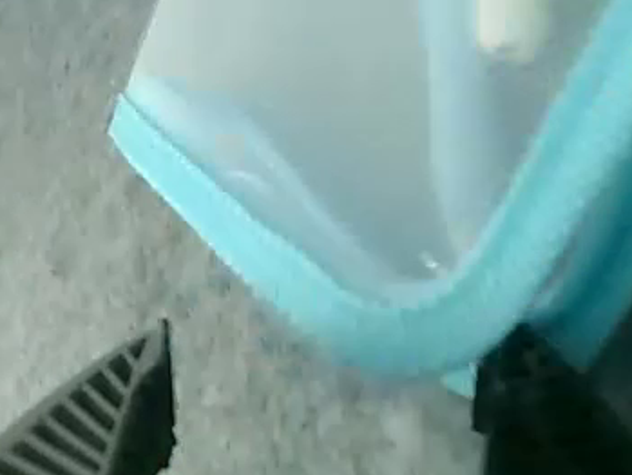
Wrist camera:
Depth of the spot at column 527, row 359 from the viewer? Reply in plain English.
It's about 0.115 m away.
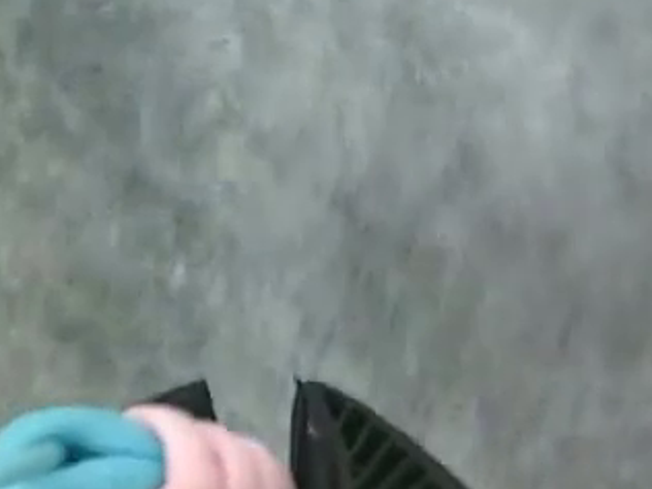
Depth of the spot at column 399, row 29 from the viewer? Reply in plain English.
It's about 0.154 m away.
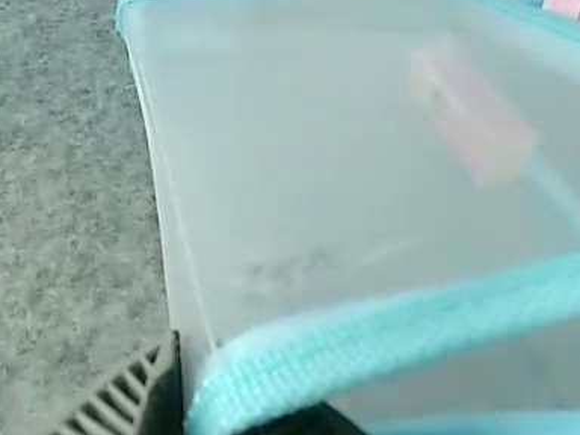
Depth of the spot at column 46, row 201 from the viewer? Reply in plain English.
It's about 0.218 m away.
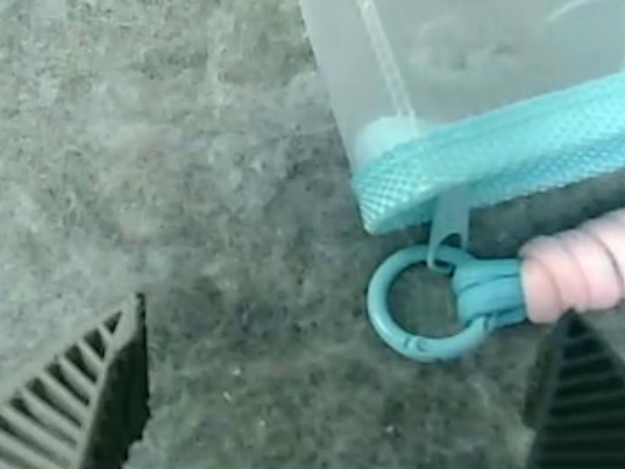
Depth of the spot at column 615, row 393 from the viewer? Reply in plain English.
It's about 0.109 m away.
